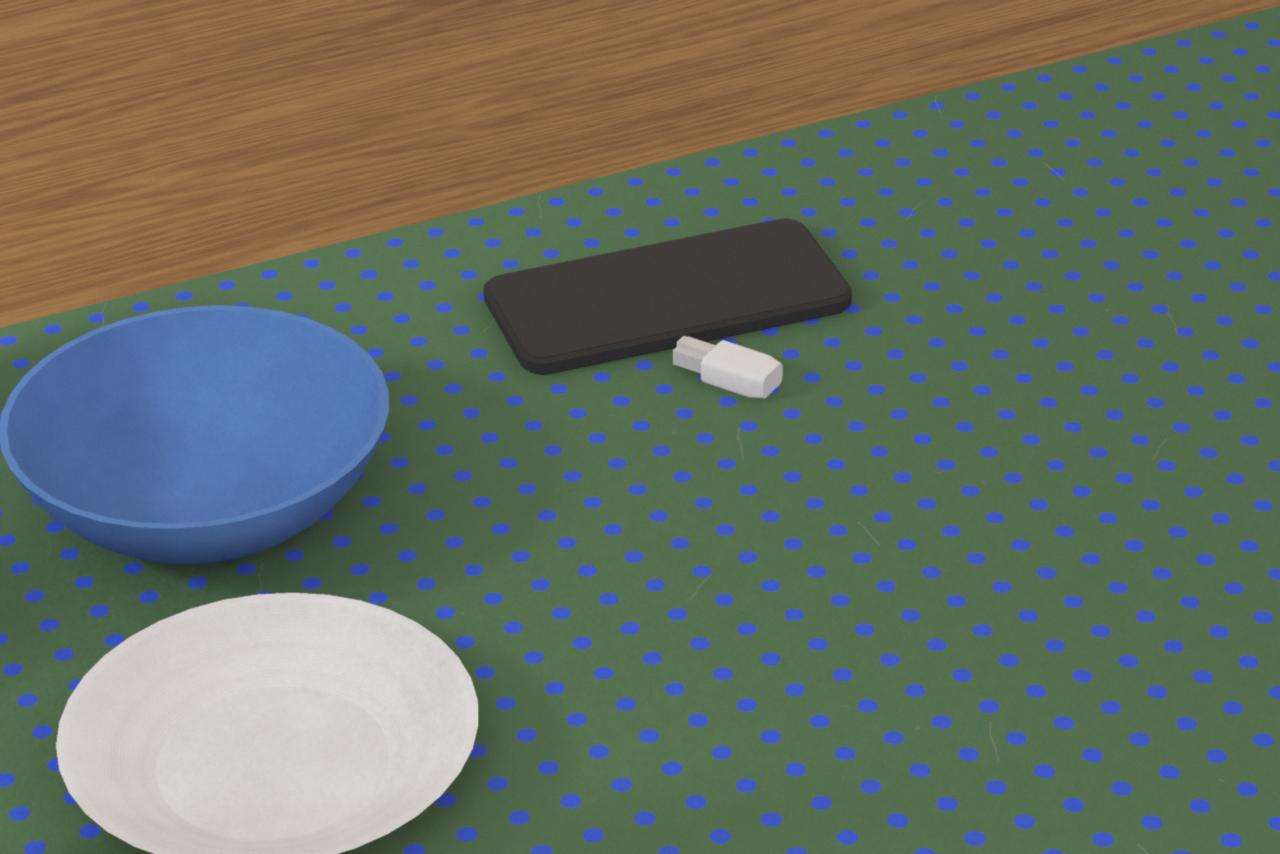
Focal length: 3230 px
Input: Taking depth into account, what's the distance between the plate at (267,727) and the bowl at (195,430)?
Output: 0.18 metres
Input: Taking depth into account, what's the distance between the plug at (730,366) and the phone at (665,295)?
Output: 0.06 metres
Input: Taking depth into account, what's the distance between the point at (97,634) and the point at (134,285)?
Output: 1.46 metres
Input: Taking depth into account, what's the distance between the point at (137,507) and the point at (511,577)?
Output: 0.15 metres
